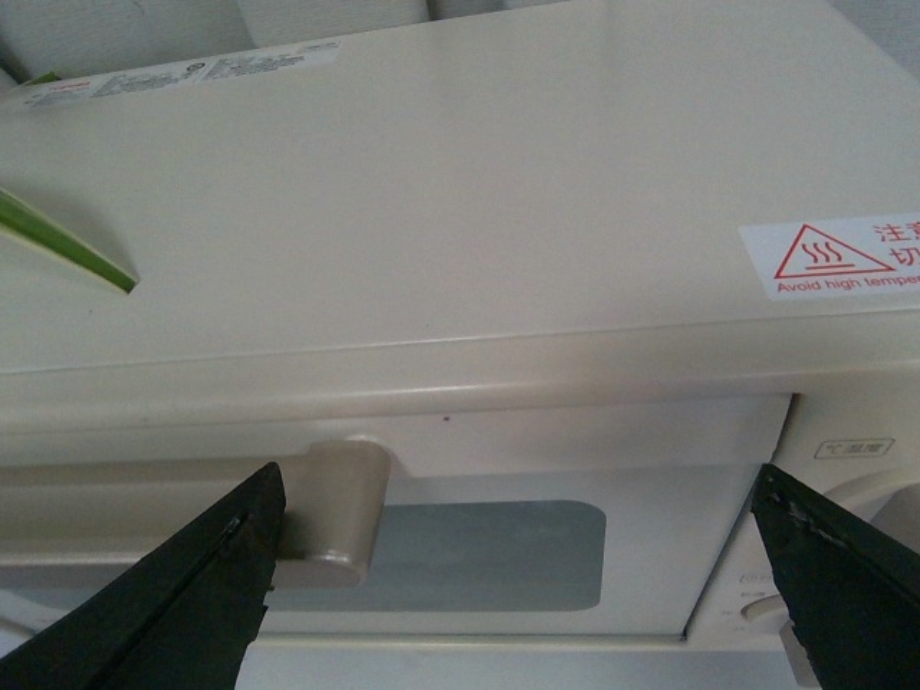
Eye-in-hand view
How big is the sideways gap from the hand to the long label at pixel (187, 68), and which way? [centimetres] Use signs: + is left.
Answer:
12.9
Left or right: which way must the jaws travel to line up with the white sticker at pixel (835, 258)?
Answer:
right
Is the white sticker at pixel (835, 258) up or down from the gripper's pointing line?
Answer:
up
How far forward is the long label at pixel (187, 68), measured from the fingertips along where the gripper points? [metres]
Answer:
0.201
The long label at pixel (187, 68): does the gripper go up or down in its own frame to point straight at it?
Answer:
up
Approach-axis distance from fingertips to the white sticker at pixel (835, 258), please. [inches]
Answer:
1.2
